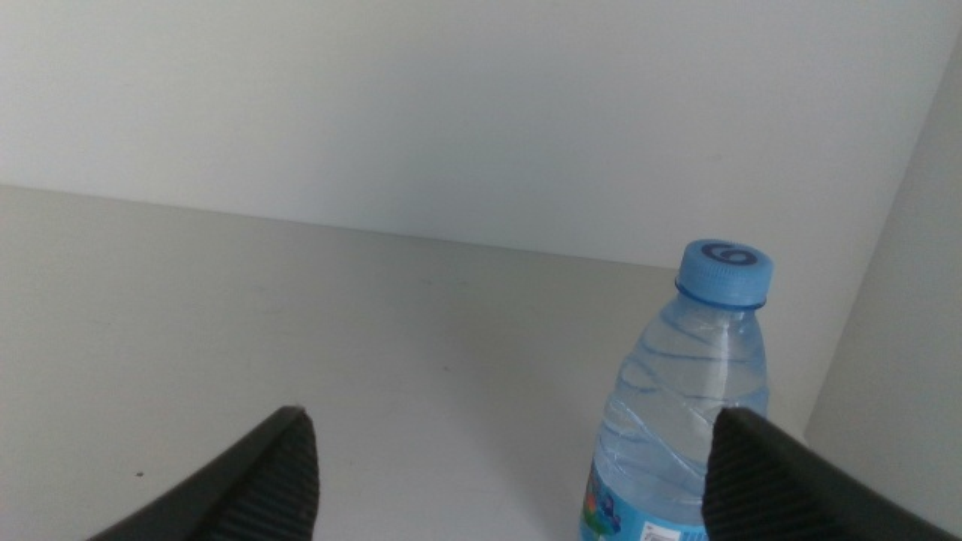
Within 3 cm, is the end effector aimed at the blue cap at (726,269)?
a. Yes b. No
Answer: b
what is distance of the blue cap at (726,269) to the camera
a. 7 cm b. 43 cm c. 23 cm d. 13 cm
Answer: c
